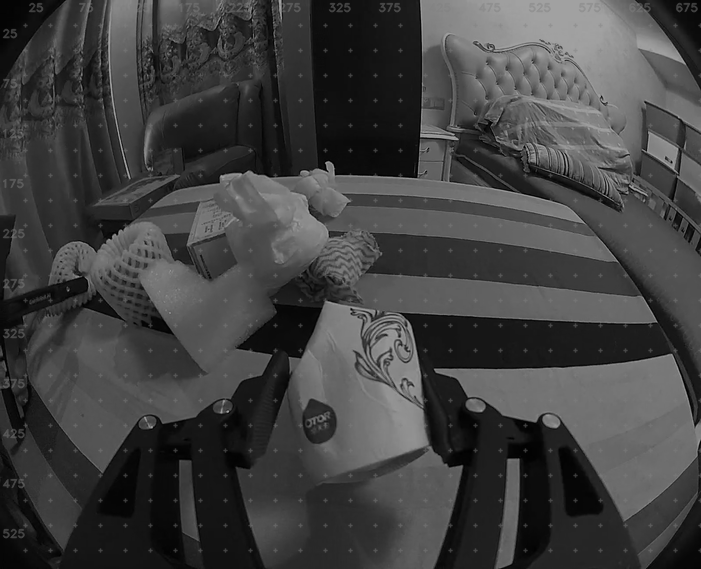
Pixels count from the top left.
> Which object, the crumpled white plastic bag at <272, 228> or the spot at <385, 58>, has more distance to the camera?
The spot at <385, 58>.
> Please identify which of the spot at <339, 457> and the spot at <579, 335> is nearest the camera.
The spot at <339, 457>.
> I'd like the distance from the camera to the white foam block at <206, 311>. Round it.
Roughly 13 cm.
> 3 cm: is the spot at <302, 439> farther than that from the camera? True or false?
True.
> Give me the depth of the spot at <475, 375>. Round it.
Roughly 15 cm.
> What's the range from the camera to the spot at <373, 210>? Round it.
Roughly 31 cm.
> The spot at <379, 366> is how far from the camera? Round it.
Roughly 8 cm.
